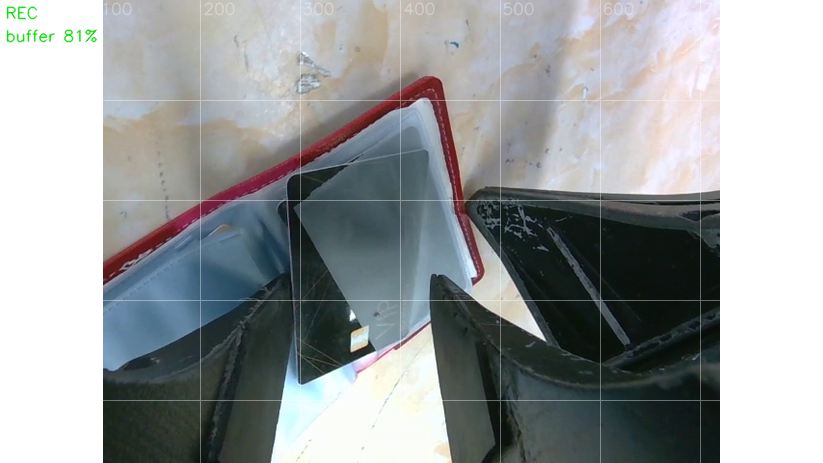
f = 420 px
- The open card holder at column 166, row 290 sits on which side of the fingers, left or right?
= left
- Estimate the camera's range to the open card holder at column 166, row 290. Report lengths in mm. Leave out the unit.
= 123
